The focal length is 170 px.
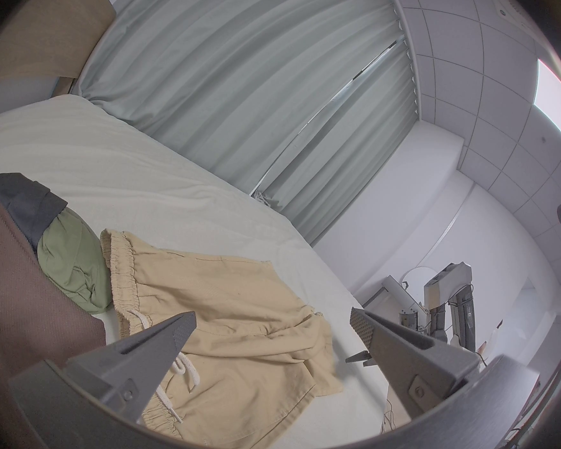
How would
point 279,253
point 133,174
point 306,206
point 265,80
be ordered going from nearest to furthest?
point 133,174
point 279,253
point 265,80
point 306,206

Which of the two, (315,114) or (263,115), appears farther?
(315,114)

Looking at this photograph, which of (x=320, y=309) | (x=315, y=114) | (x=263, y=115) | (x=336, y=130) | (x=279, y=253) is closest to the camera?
(x=320, y=309)

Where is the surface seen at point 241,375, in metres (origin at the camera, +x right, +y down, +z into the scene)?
(-0.055, 0.225, 0.187)

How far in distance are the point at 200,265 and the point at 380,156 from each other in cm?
239.5

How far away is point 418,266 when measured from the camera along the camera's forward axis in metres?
2.00

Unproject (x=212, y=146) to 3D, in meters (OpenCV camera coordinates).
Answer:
(-0.445, -0.522, 0.983)

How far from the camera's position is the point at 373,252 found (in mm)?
2062

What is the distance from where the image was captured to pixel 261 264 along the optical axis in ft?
1.73

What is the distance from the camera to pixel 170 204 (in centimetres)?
40.4

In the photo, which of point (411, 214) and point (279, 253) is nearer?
point (279, 253)

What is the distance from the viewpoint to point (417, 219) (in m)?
1.89

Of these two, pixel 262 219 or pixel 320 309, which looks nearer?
pixel 320 309

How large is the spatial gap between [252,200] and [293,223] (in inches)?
29.24

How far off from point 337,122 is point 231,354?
5.356ft

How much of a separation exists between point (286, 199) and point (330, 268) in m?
1.24

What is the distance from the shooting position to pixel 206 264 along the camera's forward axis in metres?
0.34

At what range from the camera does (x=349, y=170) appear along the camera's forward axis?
1.76m

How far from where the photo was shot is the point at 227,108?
0.88 metres

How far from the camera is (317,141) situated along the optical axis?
1.33 m

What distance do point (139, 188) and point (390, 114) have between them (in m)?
2.38

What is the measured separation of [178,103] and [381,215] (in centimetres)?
243.3

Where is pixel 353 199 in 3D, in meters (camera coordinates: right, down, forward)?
(1.020, -0.354, 2.207)
